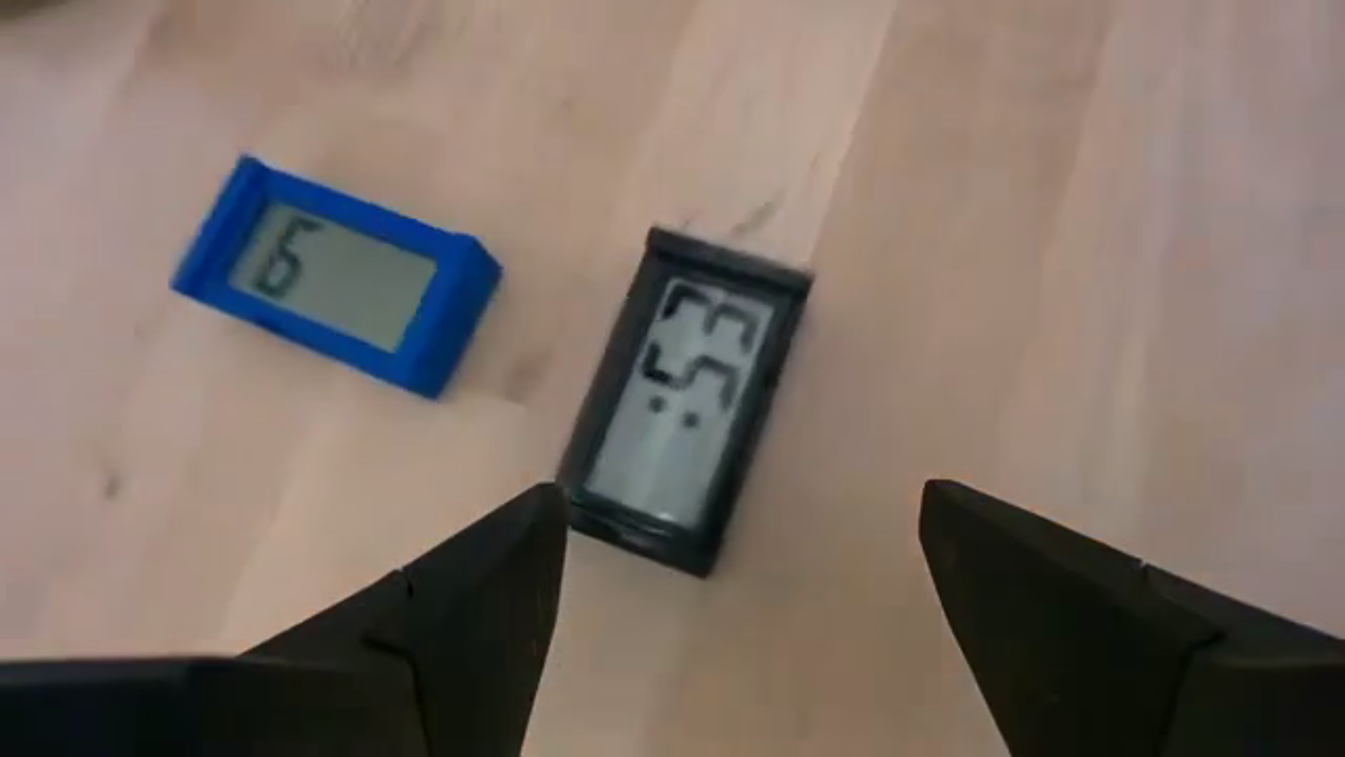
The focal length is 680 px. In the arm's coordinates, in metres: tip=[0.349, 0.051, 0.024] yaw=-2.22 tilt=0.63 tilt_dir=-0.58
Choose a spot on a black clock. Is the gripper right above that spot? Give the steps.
Black clock: at (675, 411)
Going straight down, the gripper lands at: (737, 518)
Offset right in the picture ≈ -0.012 m
Offset up in the picture ≈ 0.020 m
Picture right, in the arm's axes = (cos(yaw), sin(yaw)) = (cos(-2.22), sin(-2.22)) = (-0.605, -0.797)
Picture up, in the arm's axes = (-sin(yaw), cos(yaw)) = (0.797, -0.605)
Move = offset right × picture right + offset up × picture up = -0.012 × (-0.605, -0.797) + 0.020 × (0.797, -0.605) = (0.023, -0.003) m
Target = tip + move = (0.349, 0.051) + (0.023, -0.003) = (0.372, 0.048) m
Length of the move = √(0.023² + (-0.003)²) = 0.023 m
Lined up (within 0.02 m)? 0.023 ≥ 0.02, so no
